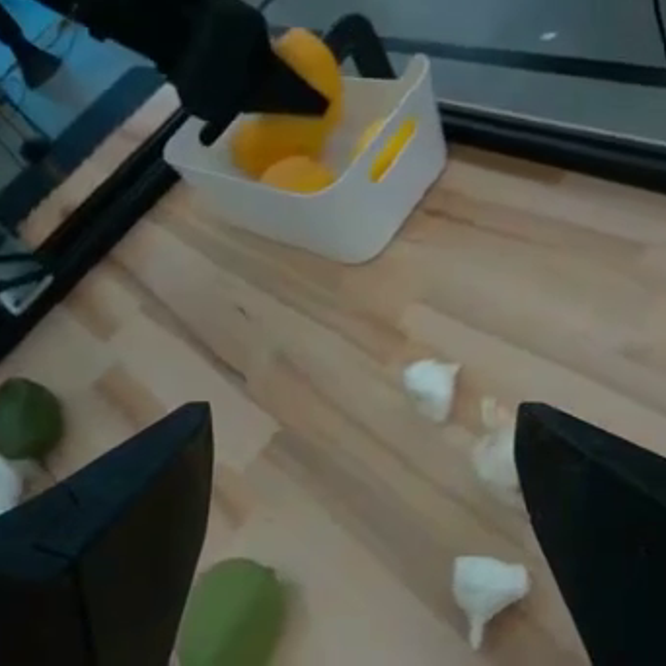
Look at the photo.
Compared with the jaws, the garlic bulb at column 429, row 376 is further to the right in the image.
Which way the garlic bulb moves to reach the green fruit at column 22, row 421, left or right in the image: left.
